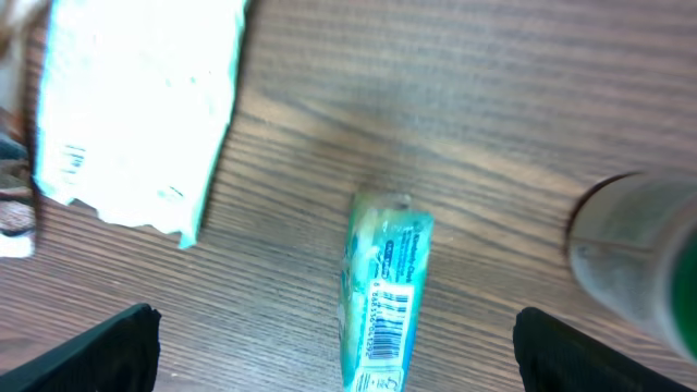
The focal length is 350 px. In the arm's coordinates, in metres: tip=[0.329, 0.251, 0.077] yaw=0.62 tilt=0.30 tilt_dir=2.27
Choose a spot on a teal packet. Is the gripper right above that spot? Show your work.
Teal packet: at (388, 235)
Spot straight below the gripper: (347, 278)
Offset right in the picture ≈ 0.014 m
Offset up in the picture ≈ 0.017 m
Picture right, in the arm's axes = (cos(yaw), sin(yaw)) = (cos(0.62), sin(0.62)) = (0.814, 0.581)
Picture up, in the arm's axes = (-sin(yaw), cos(yaw)) = (-0.581, 0.814)
Move = offset right · picture right + offset up · picture up = 0.014 · (0.814, 0.581) + 0.017 · (-0.581, 0.814) = (0.002, 0.022) m
Goal = tip + move = (0.329, 0.251) + (0.002, 0.022) = (0.331, 0.273) m
Distance to move = √(0.002² + 0.022²) = 0.022 m
Lined up (within 0.02 m)? 0.022 ≥ 0.02, so no
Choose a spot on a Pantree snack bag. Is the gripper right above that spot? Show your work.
Pantree snack bag: at (138, 81)
Spot straight below the gripper: (347, 278)
Offset right in the picture ≈ -0.090 m
Offset up in the picture ≈ 0.075 m
Picture right, in the arm's axes = (cos(yaw), sin(yaw)) = (cos(0.62), sin(0.62)) = (0.814, 0.581)
Picture up, in the arm's axes = (-sin(yaw), cos(yaw)) = (-0.581, 0.814)
Move = offset right · picture right + offset up · picture up = -0.090 · (0.814, 0.581) + 0.075 · (-0.581, 0.814) = (-0.117, 0.009) m
Goal = tip + move = (0.329, 0.251) + (-0.117, 0.009) = (0.212, 0.260) m
Distance to move = √((-0.117)² + 0.009²) = 0.117 m
Lined up (within 0.02 m)? 0.117 ≥ 0.02, so no
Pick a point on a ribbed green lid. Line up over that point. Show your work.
Ribbed green lid: at (686, 271)
Spot straight below the gripper: (347, 278)
Offset right in the picture ≈ 0.104 m
Offset up in the picture ≈ 0.010 m
Picture right, in the arm's axes = (cos(yaw), sin(yaw)) = (cos(0.62), sin(0.62)) = (0.814, 0.581)
Picture up, in the arm's axes = (-sin(yaw), cos(yaw)) = (-0.581, 0.814)
Move = offset right · picture right + offset up · picture up = 0.104 · (0.814, 0.581) + 0.010 · (-0.581, 0.814) = (0.079, 0.069) m
Goal = tip + move = (0.329, 0.251) + (0.079, 0.069) = (0.408, 0.320) m
Distance to move = √(0.079² + 0.069²) = 0.105 m
Lined up already (within 0.02 m)? 0.105 ≥ 0.02, so no
